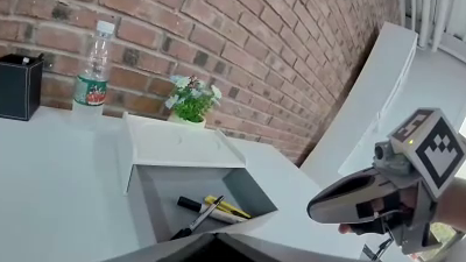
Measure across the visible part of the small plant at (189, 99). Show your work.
Physical span ≈ 10.9 cm
Endpoints: (172, 91), (210, 109)
Span in pixels = √((210 - 172)² + (109 - 91)²) = 42 px
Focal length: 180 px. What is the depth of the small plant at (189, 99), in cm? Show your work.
Distance from the camera = focal length × physical span / span in pixels = 180 × 10.9 / 42 = 46.7 cm
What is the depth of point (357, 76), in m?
1.117
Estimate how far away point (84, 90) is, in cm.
29.4
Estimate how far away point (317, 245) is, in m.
0.346
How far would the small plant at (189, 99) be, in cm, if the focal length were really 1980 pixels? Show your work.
Distance from the camera = focal length × physical span / span in pixels = 1980 × 10.9 / 42 = 513.9 cm
